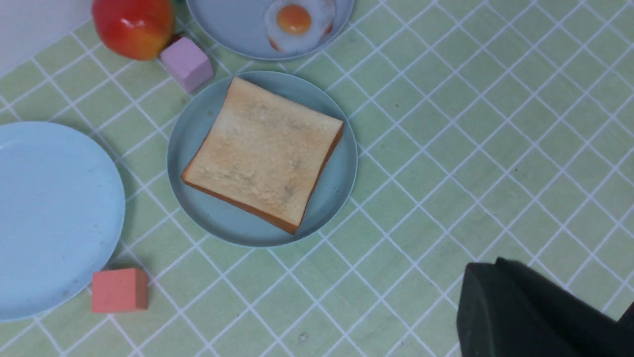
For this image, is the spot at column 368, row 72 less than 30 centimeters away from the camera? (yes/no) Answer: No.
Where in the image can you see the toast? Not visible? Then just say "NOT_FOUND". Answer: column 264, row 153
